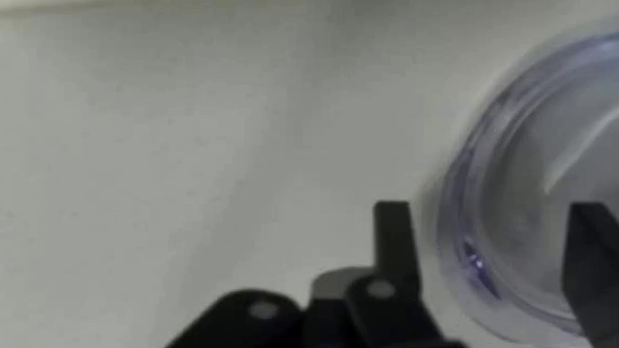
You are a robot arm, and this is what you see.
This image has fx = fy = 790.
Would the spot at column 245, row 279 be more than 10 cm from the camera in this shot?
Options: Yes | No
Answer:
Yes
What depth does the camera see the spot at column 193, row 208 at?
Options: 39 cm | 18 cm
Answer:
18 cm
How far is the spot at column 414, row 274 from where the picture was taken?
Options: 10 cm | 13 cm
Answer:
13 cm
